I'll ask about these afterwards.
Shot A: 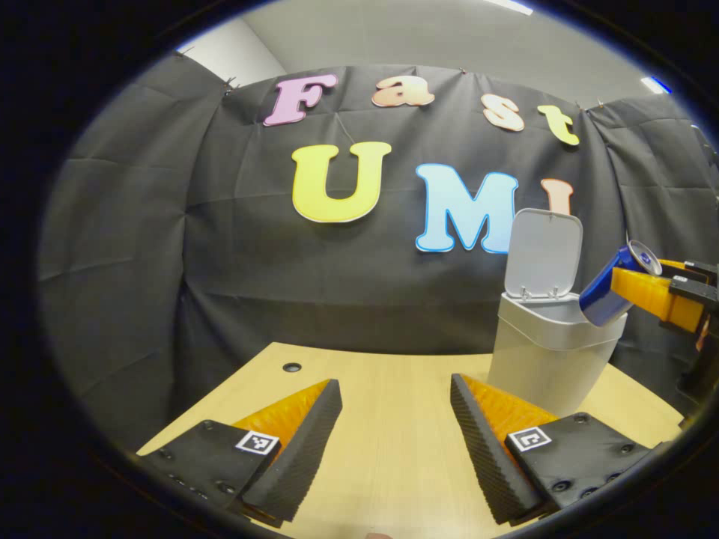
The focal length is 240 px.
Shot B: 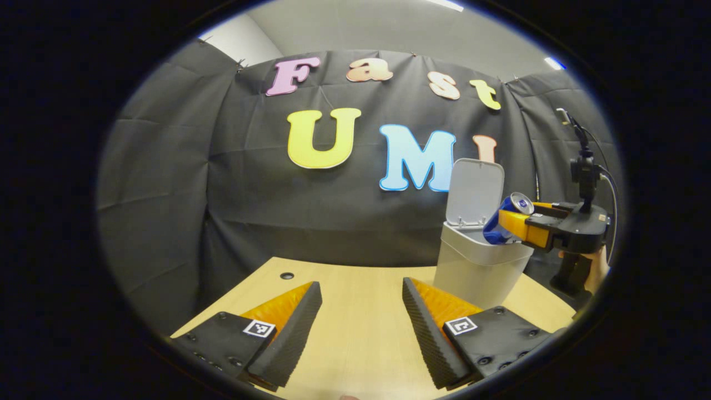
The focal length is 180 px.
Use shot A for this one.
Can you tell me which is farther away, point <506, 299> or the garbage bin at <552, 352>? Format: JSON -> {"estimate": "point <506, 299>"}
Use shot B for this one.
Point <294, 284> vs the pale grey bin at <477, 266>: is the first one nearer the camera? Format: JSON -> {"estimate": false}
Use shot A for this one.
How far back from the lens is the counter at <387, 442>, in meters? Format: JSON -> {"estimate_m": 0.362}
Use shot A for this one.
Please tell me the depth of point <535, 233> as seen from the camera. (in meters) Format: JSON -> {"estimate_m": 0.411}
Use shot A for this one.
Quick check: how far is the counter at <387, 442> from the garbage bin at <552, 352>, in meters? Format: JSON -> {"estimate_m": 0.369}
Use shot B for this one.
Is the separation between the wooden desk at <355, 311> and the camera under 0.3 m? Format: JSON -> {"estimate": false}
